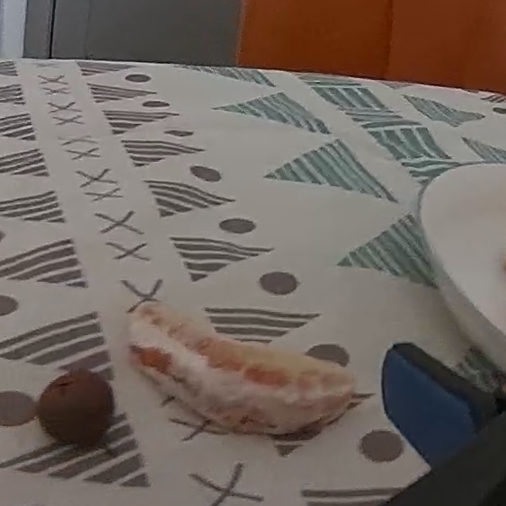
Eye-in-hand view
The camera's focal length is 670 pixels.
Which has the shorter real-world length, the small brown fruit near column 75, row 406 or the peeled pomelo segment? The small brown fruit.
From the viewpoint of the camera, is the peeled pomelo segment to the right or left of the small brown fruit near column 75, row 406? Right.
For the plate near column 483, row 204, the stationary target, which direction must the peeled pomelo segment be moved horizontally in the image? Right.
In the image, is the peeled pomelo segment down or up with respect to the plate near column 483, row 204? Down.
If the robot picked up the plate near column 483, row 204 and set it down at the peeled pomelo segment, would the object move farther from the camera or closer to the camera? Closer.
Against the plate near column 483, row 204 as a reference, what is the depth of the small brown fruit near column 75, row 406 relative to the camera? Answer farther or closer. Closer.
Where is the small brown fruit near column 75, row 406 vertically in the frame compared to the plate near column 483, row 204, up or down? Down.
